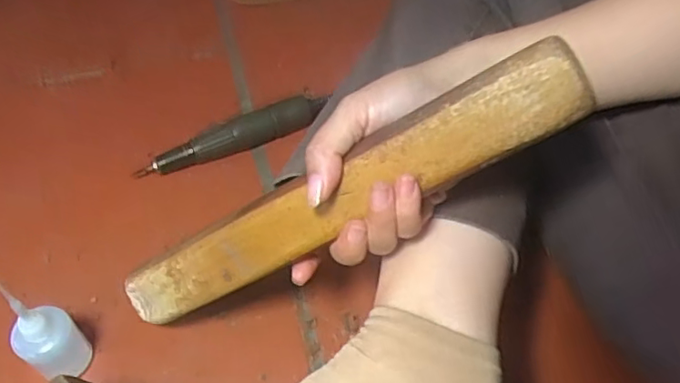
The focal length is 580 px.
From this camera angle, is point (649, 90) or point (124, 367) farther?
point (124, 367)

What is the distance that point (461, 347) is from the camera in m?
0.280

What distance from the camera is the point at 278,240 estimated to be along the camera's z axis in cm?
33.3

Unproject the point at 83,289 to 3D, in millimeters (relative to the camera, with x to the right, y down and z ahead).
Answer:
(-197, 76, 443)

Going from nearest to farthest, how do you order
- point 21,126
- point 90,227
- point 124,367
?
1. point 124,367
2. point 90,227
3. point 21,126

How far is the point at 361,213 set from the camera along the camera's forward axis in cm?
31.0

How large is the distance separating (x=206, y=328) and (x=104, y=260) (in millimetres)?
106

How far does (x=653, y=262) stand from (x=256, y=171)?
0.316 metres

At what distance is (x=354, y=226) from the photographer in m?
0.304

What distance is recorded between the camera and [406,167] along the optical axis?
29.3cm

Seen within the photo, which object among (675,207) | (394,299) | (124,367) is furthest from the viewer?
(124,367)

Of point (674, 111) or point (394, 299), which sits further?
point (674, 111)

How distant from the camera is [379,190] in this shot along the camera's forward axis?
0.288m

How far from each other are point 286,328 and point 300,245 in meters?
0.123

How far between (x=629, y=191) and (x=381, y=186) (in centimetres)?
17.8

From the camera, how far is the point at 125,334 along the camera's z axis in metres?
0.418

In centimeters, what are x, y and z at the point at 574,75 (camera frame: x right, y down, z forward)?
(10.1, -5.0, 25.4)

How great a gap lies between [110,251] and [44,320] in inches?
4.09

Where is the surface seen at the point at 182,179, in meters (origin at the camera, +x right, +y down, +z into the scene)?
(-0.138, -0.010, 0.507)

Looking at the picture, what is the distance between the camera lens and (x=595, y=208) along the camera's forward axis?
1.230 feet

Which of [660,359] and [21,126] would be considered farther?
[21,126]

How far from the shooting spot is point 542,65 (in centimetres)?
25.7

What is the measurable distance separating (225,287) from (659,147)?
0.917ft
